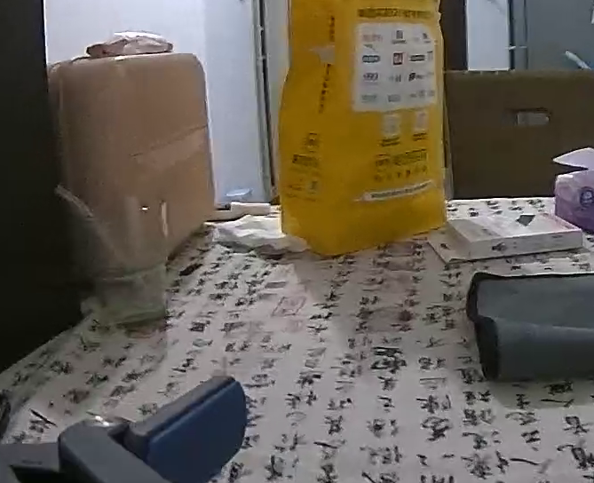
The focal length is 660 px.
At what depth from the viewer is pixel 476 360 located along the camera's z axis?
46.3cm

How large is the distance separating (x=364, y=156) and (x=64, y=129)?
319 mm

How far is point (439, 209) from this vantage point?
798mm

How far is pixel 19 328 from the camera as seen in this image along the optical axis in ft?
1.756

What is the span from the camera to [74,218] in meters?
0.588

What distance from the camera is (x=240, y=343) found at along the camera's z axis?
54.1 cm

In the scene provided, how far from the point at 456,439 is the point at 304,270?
35.1 centimetres

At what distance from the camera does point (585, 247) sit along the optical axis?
0.681 metres

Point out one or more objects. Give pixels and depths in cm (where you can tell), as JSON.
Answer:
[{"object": "glass", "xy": [125, 257]}, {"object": "yellow bag", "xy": [366, 106], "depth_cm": 69.4}, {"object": "calligraphy-print tablecloth", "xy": [373, 426], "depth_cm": 39.9}]

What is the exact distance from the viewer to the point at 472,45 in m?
4.773

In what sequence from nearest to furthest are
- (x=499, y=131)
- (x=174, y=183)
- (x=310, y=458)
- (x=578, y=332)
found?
(x=310, y=458) < (x=578, y=332) < (x=174, y=183) < (x=499, y=131)

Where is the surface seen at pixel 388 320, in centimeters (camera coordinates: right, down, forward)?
(7.5, 6.6, 55.0)

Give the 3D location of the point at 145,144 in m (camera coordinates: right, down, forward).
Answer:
(-0.163, -0.100, 0.688)

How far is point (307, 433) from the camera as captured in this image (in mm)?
399

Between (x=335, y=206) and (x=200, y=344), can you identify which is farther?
(x=335, y=206)

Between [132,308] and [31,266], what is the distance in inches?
3.96

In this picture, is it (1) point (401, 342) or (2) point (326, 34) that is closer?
(1) point (401, 342)

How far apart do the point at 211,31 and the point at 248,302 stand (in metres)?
2.677
